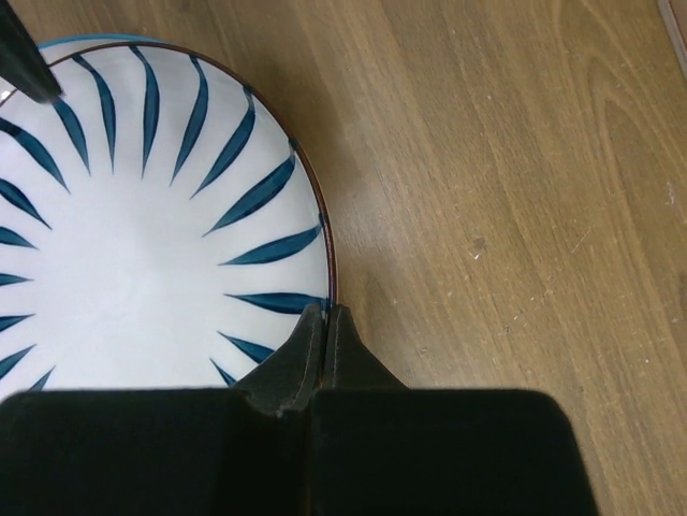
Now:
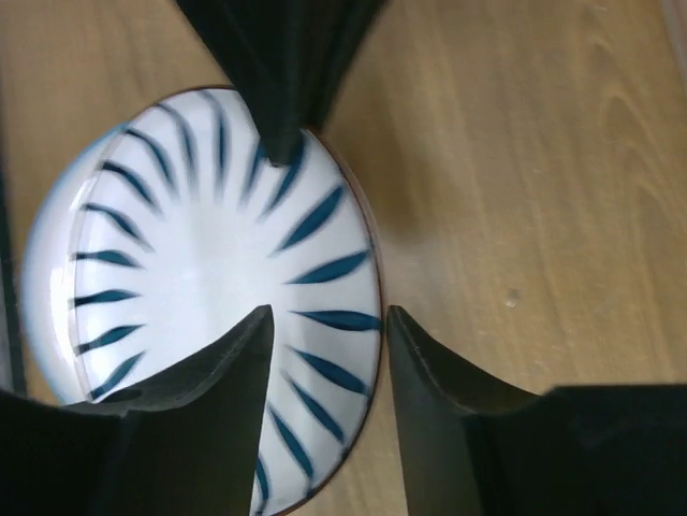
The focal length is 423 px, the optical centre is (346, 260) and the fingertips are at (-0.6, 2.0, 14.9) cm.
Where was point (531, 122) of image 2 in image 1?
[476, 38]
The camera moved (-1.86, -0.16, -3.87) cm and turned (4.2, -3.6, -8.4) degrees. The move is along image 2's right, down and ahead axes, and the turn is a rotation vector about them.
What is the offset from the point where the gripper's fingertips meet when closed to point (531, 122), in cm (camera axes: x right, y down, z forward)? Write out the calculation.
In image 1: (476, 38)
Lens distortion: small
With the camera's turn undone = (476, 38) rotated by (-4.2, 3.6, 8.4) degrees = (530, 94)
Disparity in y = 94 - 122 = -28 px
Pixels from centre = 94 - 260 = -166 px
Depth = (focal length × move down - pixels from centre × move ahead) / disparity = (423 × (-0.16) - (-166) × (-3.87)) / (-28) = (-67.68 - 642.42) / (-28) = -710.1 / (-28) = 25.4 cm
Right of the camera ≈ 11.3 cm
Down from the camera ≈ -8.4 cm
Offset = (right, down, depth) - fingertips = (11.3, -8.4, 25.4) - (-0.6, 2.0, 14.9) = (11.9, -10.4, 10.5) cm
Between the fingers? no
